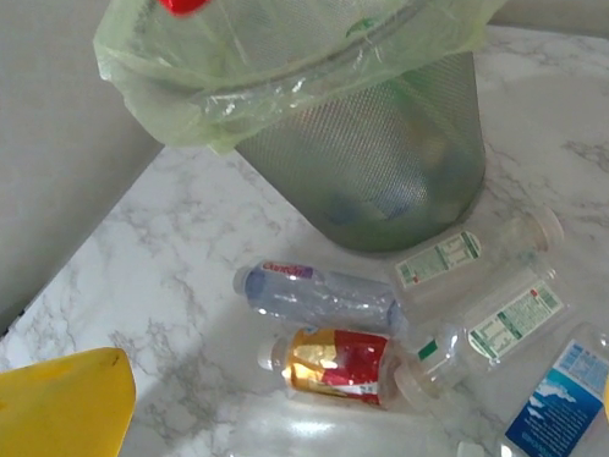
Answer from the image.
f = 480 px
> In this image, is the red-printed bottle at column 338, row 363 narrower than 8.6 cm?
Yes.
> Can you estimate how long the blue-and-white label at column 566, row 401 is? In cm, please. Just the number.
8.6
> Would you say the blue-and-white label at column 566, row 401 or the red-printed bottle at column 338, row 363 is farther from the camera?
red-printed bottle
